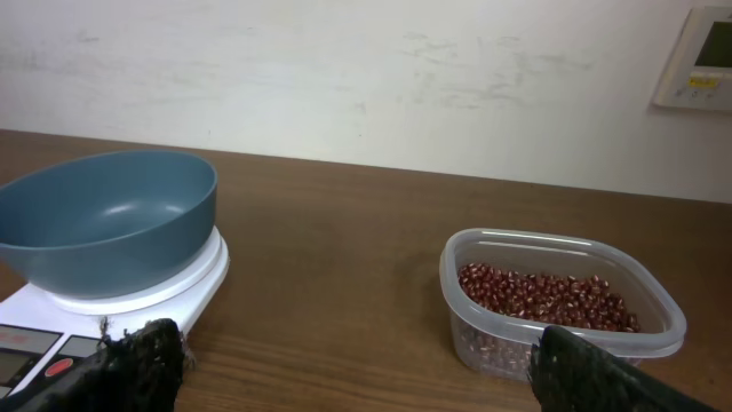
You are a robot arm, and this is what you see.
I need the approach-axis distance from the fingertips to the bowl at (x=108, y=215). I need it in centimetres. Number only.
25.4
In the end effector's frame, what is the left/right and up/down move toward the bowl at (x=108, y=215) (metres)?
left by 0.254 / down by 0.089
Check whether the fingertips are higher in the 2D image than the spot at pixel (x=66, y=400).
Yep.
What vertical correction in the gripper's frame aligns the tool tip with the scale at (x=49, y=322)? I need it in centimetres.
down by 12.7
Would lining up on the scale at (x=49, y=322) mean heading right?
Nope.
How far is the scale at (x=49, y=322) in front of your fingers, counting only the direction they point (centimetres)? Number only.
14.5
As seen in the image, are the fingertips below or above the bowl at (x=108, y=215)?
Below.
